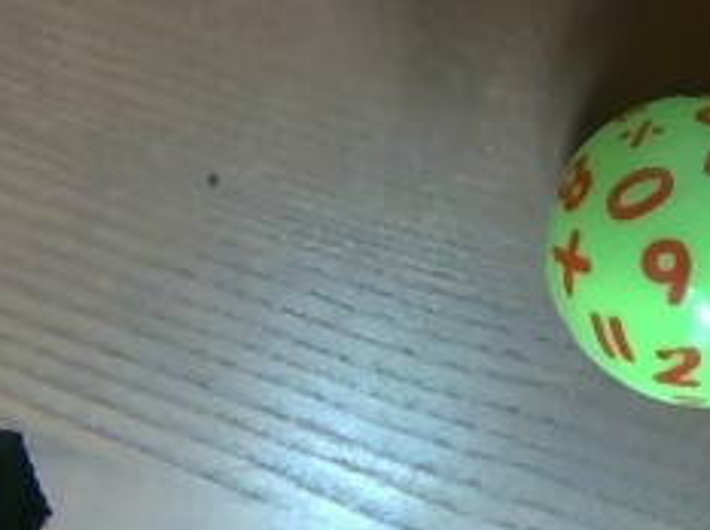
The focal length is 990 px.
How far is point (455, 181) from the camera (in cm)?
24.8
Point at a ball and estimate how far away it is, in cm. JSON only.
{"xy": [708, 220], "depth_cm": 18.3}
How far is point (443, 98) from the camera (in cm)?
24.7
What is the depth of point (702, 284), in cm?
18.2
